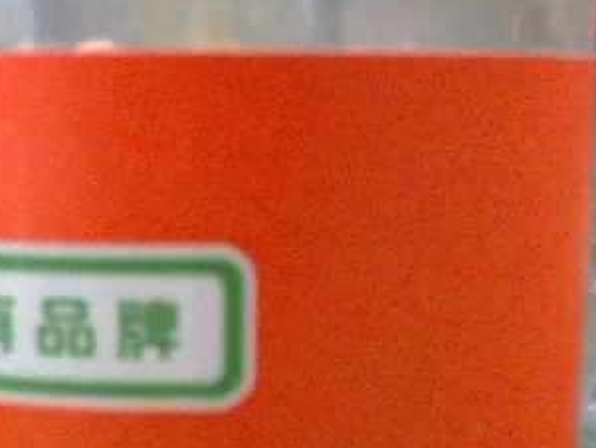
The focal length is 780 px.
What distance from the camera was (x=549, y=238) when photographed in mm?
50

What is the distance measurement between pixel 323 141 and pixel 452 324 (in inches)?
0.51

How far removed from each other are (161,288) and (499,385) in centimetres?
2.1

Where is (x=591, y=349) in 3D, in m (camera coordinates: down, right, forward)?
(0.032, 0.075, 0.216)

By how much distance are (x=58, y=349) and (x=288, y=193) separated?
1.4 centimetres

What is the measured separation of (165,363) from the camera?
0.132 ft

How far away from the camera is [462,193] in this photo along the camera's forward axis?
0.145 ft

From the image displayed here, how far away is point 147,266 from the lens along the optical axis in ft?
0.129

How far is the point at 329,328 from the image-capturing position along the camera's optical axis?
4.2 centimetres

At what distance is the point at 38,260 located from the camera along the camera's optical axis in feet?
0.127

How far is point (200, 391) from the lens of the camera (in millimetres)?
41

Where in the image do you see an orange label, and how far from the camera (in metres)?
(157, 288), 0.040 metres

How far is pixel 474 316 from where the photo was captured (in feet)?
0.150

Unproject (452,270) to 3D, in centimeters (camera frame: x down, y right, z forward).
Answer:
(0.2, 0.8, 4.4)
